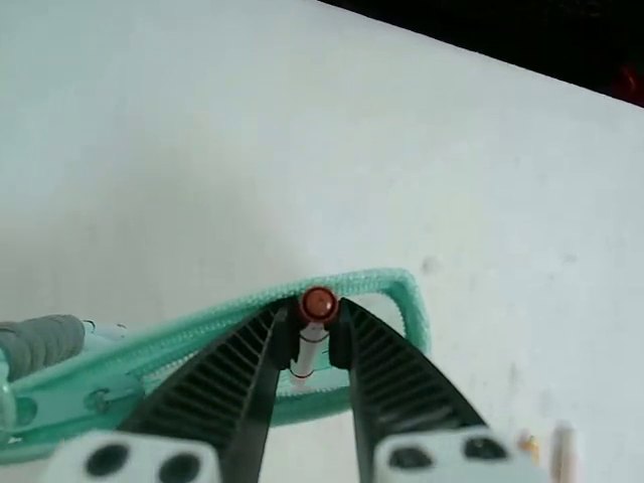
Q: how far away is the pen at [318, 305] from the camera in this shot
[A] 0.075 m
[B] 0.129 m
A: B
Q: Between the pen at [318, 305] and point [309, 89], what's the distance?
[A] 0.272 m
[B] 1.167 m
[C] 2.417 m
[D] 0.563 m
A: A
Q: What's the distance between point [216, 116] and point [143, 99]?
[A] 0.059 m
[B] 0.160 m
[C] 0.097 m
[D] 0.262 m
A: A
